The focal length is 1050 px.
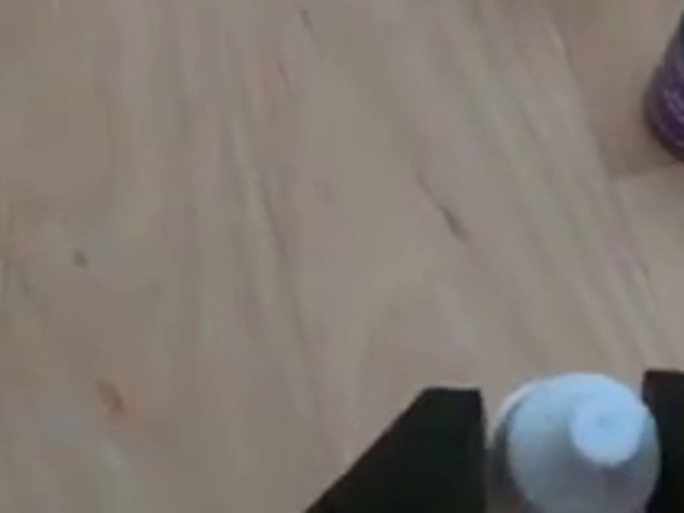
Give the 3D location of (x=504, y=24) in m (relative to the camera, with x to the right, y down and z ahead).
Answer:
(0.024, -0.033, 0.147)

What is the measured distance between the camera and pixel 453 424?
0.292ft

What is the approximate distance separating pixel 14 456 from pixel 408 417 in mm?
60

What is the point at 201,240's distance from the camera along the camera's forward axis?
5.45 inches

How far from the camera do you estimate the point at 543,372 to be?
129 millimetres

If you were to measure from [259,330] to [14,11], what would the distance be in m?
0.060

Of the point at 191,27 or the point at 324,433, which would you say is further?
the point at 191,27

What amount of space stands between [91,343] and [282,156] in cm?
3.4

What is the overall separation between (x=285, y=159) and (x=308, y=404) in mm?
34

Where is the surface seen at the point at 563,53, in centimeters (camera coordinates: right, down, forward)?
(3.2, -2.9, 14.5)

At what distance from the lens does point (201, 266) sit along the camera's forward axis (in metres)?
0.137

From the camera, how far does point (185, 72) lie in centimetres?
14.7

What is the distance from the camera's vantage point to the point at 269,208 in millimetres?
139

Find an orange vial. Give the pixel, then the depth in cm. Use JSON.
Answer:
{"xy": [559, 495], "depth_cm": 9.0}

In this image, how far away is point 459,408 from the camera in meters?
0.093

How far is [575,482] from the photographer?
89 millimetres
